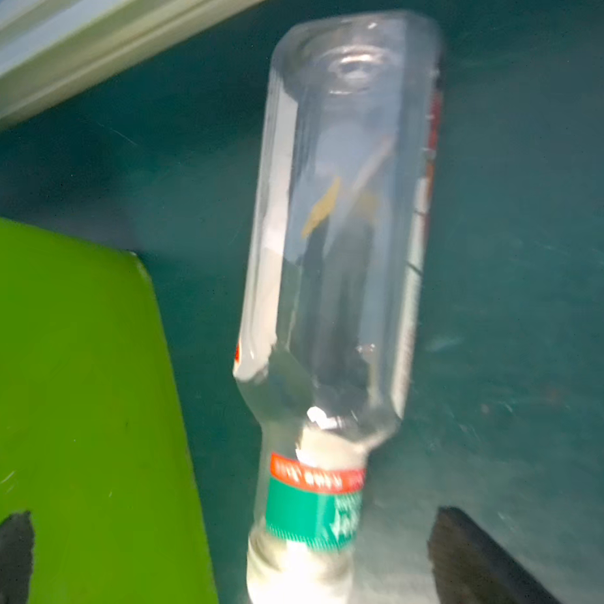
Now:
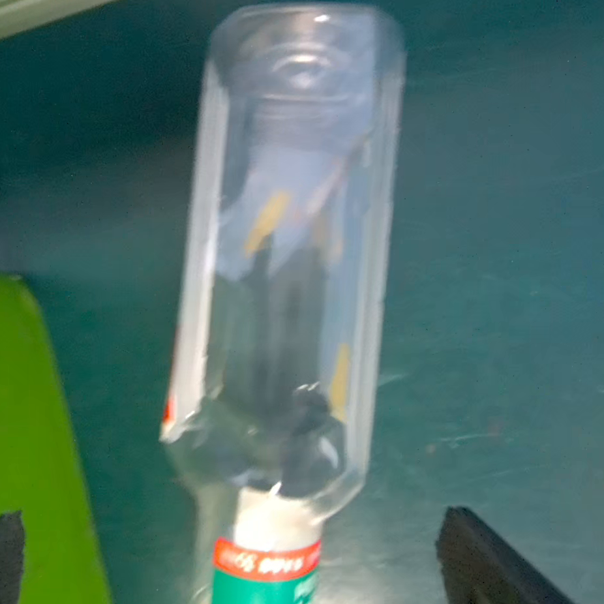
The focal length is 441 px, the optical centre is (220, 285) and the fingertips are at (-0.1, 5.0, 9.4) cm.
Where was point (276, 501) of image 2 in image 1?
[325, 431]
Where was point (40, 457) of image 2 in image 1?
[148, 388]
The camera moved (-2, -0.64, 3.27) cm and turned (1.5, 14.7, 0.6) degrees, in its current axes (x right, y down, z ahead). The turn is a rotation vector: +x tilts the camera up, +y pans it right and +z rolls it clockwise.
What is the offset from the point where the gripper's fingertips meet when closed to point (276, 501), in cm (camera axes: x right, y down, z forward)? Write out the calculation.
Same point in image 1: (325, 431)
Lens distortion: small
Without the rotation = (325, 431) rotated by (-1.5, -14.7, -0.6) degrees = (212, 439)
Shift in x = 212 − 276 = -64 px
Pixels from centre = 212 − 220 = -8 px
Depth = (focal length × move right − pixels from centre × move ahead) / shift = (441 × (-2) − (-8) × 3.27) / (-64) = (-882 − (-26.16)) / (-64) = -855.84 / (-64) = 13.4 cm
Right of the camera ≈ 1.7 cm
Down from the camera ≈ 6.1 cm
From the fingertips = (right, down, depth) − fingertips = (1.7, 6.1, 13.4) − (-0.1, 5.0, 9.4) = (1.8, 1.1, 4.0) cm
Between the fingers? no
